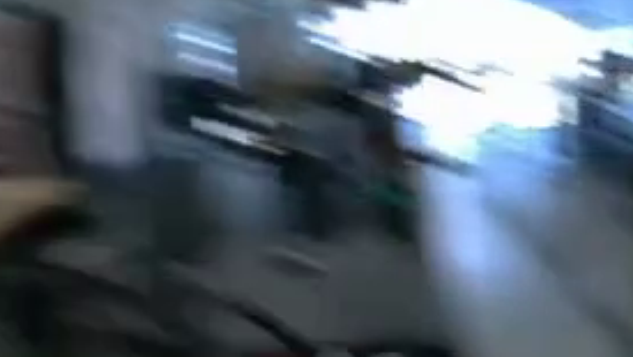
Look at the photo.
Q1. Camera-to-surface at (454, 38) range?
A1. about 443 cm

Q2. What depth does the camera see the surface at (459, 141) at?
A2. about 441 cm

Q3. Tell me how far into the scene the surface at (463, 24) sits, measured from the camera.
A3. about 443 cm

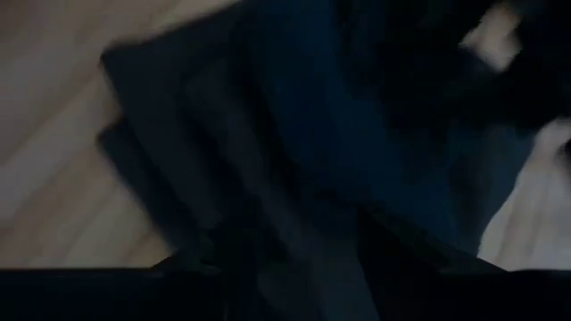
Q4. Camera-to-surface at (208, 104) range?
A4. about 18 cm

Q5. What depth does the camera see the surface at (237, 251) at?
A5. about 7 cm

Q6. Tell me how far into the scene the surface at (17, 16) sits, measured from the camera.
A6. about 18 cm

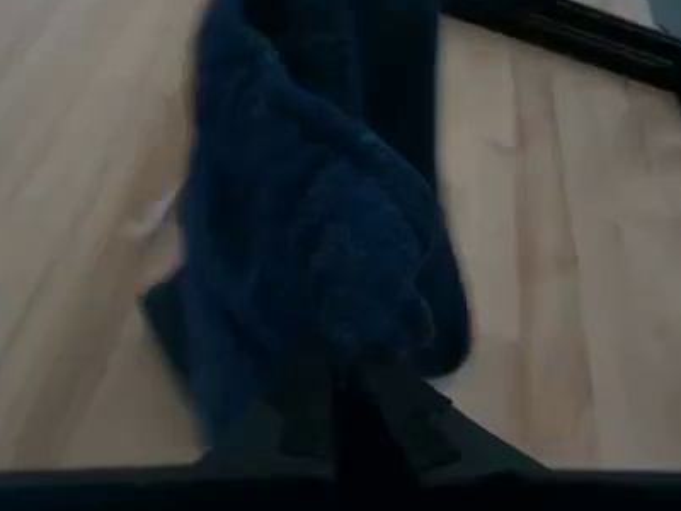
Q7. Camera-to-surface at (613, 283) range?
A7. about 43 cm

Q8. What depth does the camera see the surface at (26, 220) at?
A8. about 32 cm

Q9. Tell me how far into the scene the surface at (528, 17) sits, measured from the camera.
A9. about 58 cm

